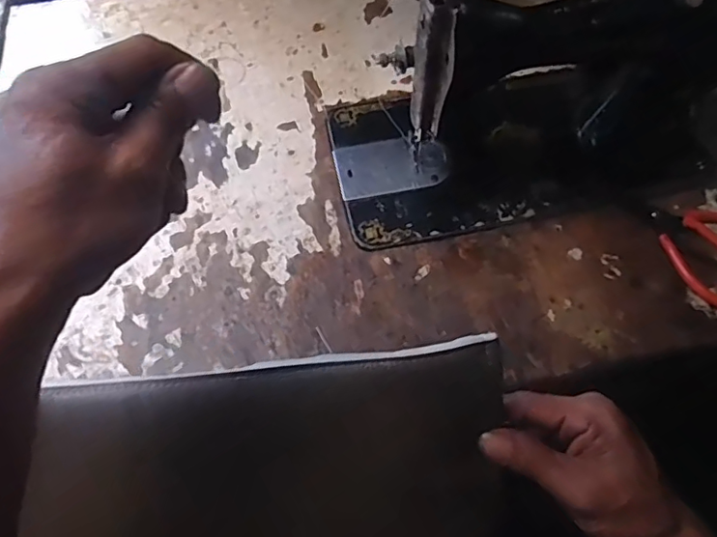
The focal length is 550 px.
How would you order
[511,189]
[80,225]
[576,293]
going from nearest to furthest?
[80,225], [576,293], [511,189]

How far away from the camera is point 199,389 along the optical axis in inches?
12.41

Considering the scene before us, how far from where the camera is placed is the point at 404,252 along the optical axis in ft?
1.648

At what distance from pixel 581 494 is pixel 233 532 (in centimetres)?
21.6

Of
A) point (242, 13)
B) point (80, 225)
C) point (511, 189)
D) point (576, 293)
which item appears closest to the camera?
point (80, 225)

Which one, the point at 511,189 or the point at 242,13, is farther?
the point at 242,13

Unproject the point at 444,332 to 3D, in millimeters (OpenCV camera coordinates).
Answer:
(73, 53, 468)

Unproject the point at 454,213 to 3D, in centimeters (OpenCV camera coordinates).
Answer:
(9.3, -5.4, 51.8)

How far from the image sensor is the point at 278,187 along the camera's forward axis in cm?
53.4

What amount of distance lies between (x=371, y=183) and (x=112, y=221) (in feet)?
1.119

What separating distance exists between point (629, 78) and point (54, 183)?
465 mm

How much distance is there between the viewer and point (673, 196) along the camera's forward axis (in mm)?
518

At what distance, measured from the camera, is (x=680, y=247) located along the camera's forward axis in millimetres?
490

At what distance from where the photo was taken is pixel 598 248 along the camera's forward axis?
1.629ft

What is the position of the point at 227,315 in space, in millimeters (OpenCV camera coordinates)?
(-111, 38, 478)

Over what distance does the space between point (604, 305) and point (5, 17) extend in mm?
734

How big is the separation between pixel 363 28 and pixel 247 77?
153mm

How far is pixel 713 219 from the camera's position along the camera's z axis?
504 mm

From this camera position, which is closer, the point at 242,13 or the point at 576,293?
the point at 576,293

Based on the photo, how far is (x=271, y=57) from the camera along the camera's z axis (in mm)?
610

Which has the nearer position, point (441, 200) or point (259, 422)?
point (259, 422)

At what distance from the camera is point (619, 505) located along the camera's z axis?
321 millimetres

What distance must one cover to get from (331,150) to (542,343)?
0.275m
